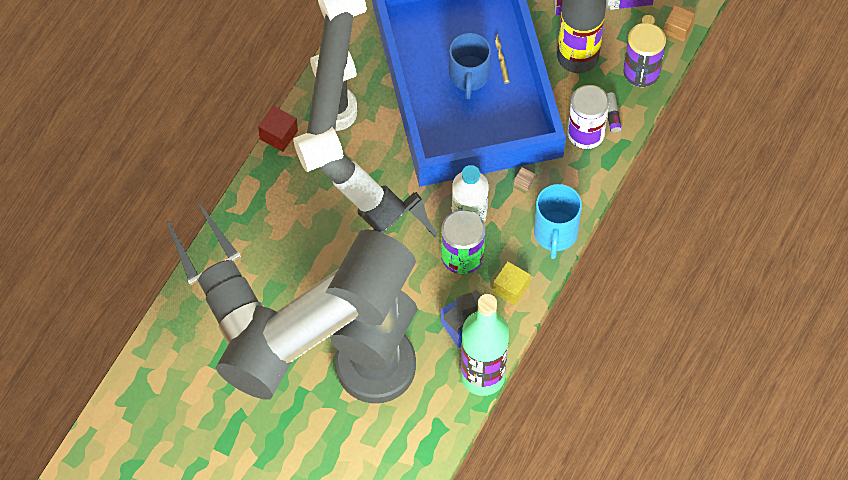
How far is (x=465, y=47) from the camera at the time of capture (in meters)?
4.44

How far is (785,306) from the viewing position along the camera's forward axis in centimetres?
519.7

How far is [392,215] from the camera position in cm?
405.8

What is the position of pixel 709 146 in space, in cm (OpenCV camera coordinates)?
(61.3, -20.1, 535.7)

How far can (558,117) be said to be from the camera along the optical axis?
4.33 m

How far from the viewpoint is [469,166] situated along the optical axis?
420.0cm

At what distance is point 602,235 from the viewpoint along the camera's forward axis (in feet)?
17.28

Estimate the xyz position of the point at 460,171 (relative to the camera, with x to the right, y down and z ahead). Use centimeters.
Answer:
(6.4, -11.9, 434.4)

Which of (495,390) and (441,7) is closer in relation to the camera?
(495,390)

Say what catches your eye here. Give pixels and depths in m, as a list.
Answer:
- block [524, 179]: 4.338 m
- bottle [470, 192]: 4.213 m

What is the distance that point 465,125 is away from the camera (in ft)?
14.47

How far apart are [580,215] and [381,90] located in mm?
451

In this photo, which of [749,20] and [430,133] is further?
[749,20]

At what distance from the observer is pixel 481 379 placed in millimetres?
4129

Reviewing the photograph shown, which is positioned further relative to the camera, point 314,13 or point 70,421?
point 314,13

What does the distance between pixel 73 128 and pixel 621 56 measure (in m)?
1.43

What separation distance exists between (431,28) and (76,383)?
117.3 centimetres

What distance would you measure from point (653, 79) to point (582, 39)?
0.17 metres
